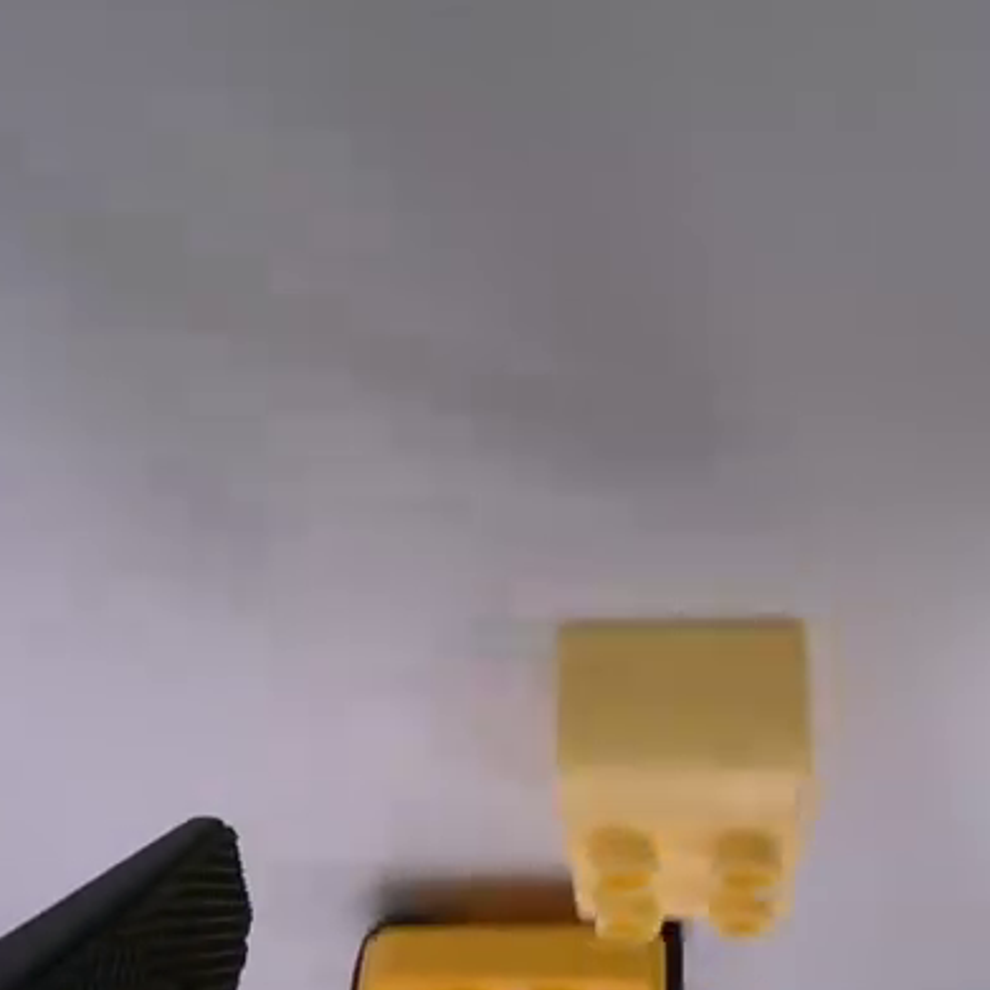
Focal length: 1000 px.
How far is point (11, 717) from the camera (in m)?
0.145
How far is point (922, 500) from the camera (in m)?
0.110
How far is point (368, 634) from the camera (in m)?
0.129
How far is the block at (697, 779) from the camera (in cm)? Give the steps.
Real size ≈ 3.1 cm
Edge pixels: (558, 782), (813, 778)
Apparent size = sqrt((813 - 558)^2 + (782 - 778)^2) = 255 px
Distance = focal length * real size / apparent size = 1000 * 3.1 / 255 = 12.2 cm
